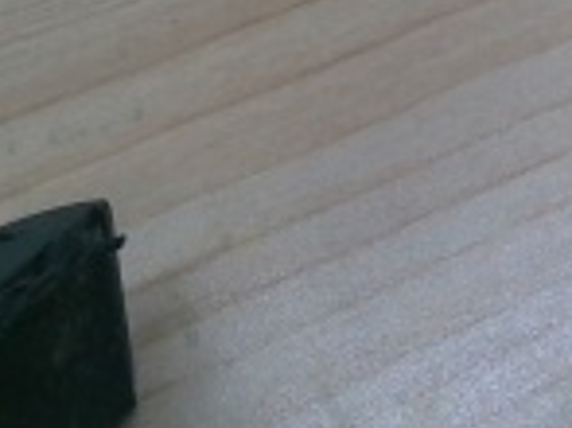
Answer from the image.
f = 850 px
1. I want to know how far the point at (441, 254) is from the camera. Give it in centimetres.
10.1
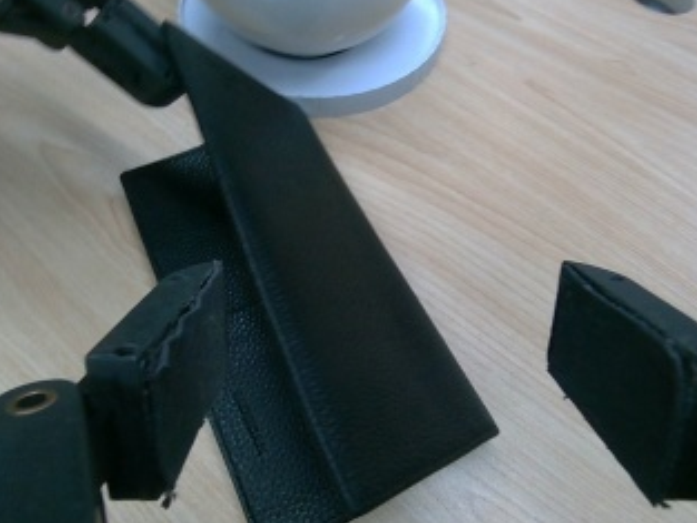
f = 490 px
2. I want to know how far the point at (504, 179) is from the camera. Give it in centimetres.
26.1
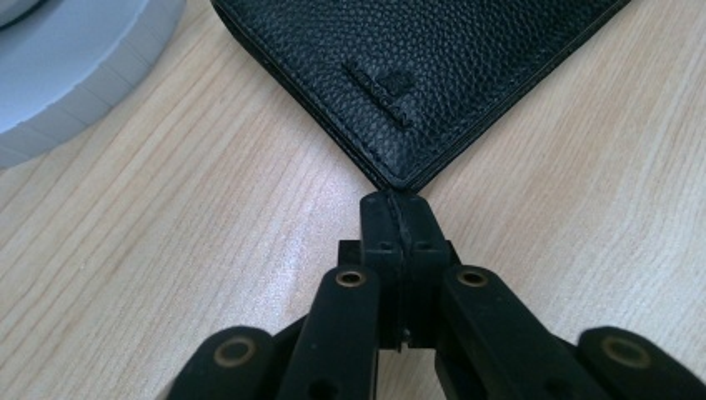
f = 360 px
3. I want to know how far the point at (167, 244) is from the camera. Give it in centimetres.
11.5
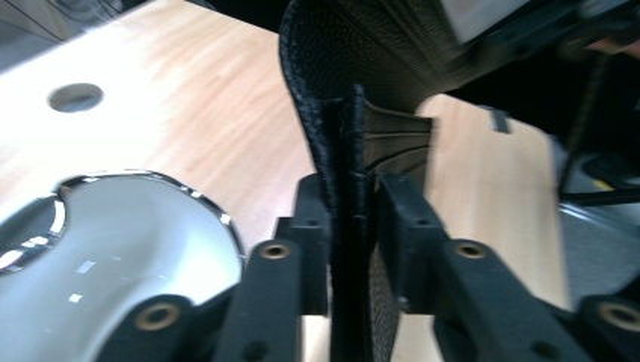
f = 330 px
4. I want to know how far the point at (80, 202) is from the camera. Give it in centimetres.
16.6
